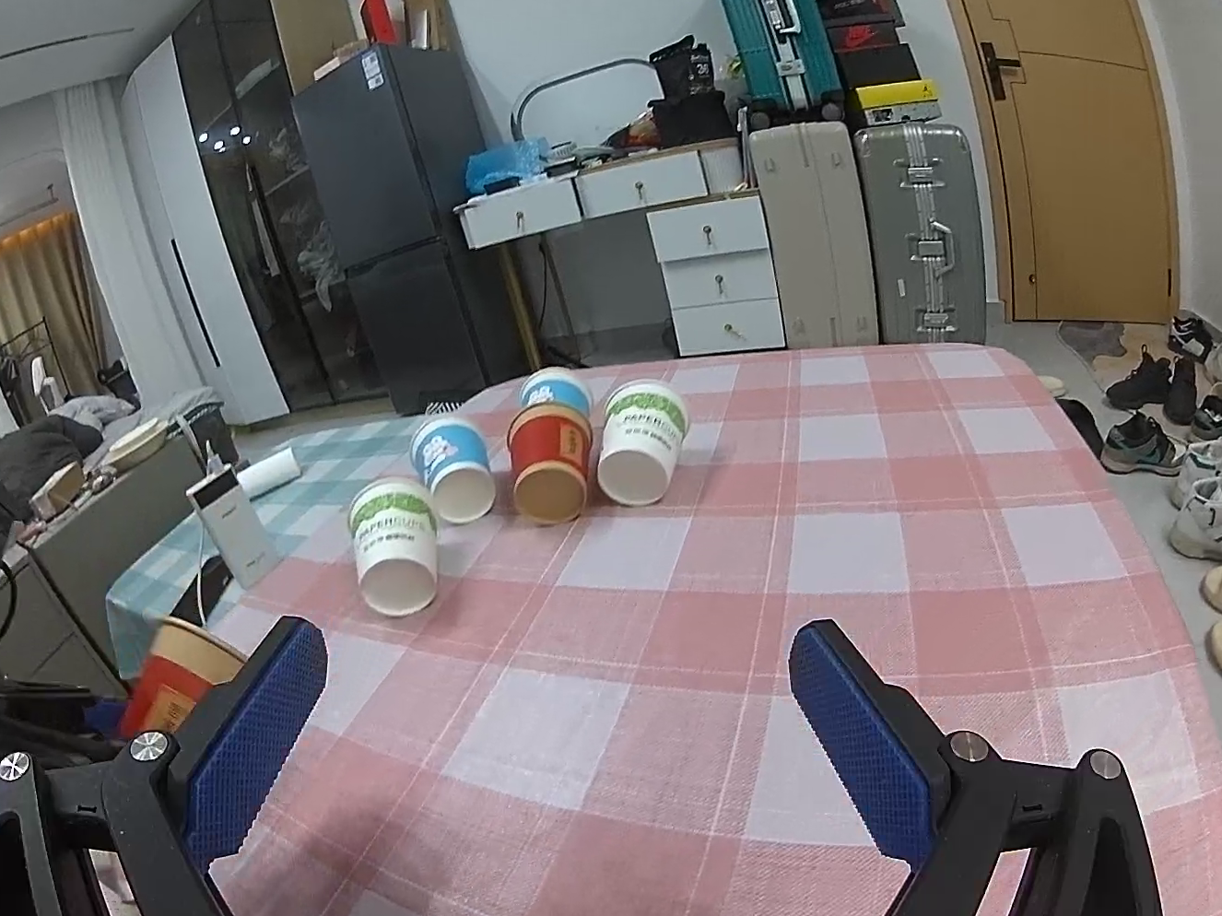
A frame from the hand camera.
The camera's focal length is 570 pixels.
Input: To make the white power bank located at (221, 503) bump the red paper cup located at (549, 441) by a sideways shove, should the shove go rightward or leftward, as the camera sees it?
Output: rightward
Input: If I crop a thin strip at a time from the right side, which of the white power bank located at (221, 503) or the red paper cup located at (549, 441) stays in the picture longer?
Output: the white power bank
